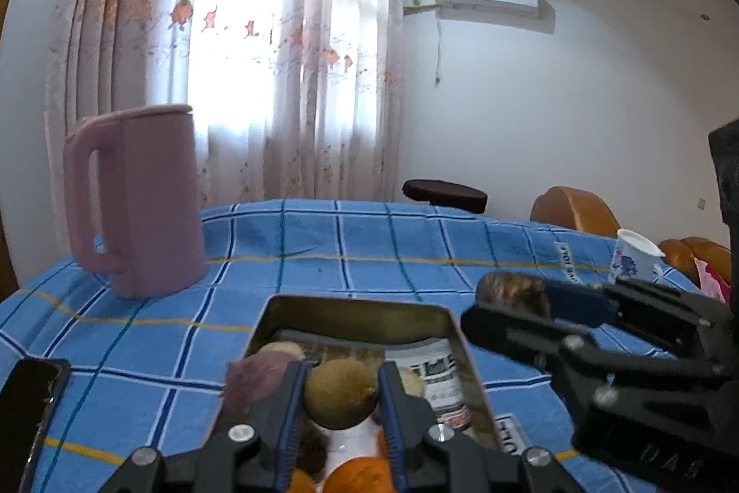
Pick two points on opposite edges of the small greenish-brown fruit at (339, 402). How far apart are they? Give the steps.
Physical size ≈ 2.5 cm
Endpoints: (338, 430), (342, 358)
Apparent size = √((342 − 338)² + (430 − 358)²) = 72 px
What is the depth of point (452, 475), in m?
0.062
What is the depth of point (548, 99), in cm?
181.6
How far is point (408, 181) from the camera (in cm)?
220.4
